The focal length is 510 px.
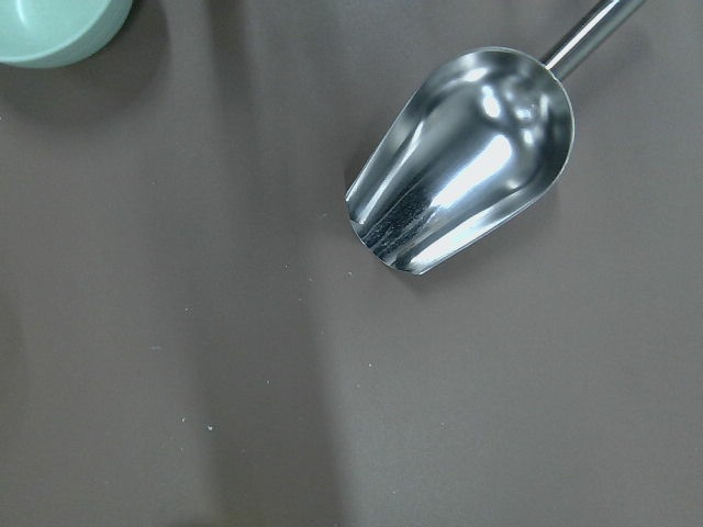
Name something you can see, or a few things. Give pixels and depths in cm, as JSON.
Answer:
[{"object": "shiny steel scoop", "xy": [473, 154], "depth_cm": 31.3}]

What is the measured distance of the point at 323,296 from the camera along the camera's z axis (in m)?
0.344

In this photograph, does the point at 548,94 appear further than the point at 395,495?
No

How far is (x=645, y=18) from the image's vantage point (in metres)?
0.329

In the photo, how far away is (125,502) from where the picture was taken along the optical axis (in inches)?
13.89

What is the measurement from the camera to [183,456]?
35.0 cm

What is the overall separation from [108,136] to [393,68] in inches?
7.93

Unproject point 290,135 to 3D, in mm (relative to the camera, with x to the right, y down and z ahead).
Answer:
(-42, -86, 344)

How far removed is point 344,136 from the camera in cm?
34.2

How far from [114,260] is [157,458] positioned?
5.51 inches

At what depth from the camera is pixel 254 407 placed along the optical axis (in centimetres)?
34.7

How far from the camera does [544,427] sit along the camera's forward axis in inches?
13.22

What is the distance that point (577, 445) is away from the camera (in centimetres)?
33.5

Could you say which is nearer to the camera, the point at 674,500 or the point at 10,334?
the point at 674,500

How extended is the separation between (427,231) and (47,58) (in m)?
0.252

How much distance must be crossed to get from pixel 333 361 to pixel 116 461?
0.549 feet

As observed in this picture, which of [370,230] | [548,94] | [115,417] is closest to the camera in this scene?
[548,94]

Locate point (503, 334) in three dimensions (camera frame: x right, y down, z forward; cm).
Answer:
(10.0, 4.8, 33.7)
